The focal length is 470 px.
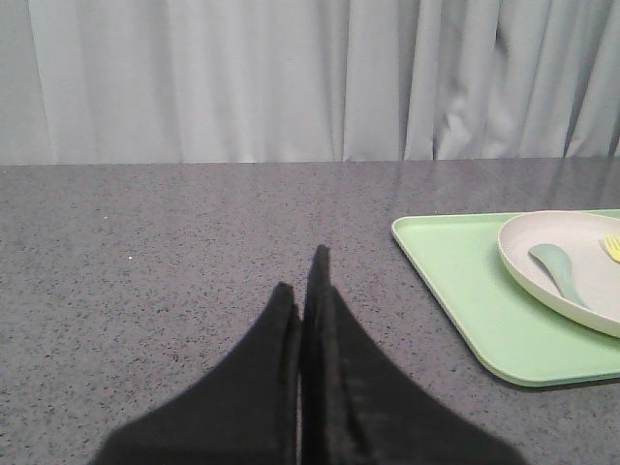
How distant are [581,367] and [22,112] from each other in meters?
0.75

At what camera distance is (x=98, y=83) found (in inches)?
27.13

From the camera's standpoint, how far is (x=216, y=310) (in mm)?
426

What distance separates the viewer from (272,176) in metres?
0.73

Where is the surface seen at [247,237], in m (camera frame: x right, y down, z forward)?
(-0.074, 0.031, 0.551)

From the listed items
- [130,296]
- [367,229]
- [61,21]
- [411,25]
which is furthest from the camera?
[411,25]

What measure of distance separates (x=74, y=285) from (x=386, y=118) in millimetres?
537

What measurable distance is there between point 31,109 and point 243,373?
74.4cm

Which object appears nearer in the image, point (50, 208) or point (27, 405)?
point (27, 405)

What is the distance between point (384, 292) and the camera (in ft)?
1.52

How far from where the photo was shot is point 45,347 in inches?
14.80

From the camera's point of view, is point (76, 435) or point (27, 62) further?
point (27, 62)

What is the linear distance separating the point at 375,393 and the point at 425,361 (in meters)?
0.33

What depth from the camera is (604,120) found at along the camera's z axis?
85.0cm

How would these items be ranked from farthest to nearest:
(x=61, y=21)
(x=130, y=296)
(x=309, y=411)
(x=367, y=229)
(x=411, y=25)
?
1. (x=411, y=25)
2. (x=61, y=21)
3. (x=367, y=229)
4. (x=130, y=296)
5. (x=309, y=411)

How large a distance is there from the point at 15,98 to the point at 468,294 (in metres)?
0.65

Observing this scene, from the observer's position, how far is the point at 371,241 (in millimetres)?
556

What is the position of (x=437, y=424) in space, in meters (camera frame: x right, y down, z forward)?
(0.016, 0.028, 0.062)

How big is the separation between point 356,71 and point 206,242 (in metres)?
0.38

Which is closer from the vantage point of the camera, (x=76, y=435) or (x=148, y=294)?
(x=76, y=435)

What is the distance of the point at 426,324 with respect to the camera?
1.383ft

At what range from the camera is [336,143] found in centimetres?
80.4

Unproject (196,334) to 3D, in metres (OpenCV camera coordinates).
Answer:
(-0.095, 0.103, 0.396)
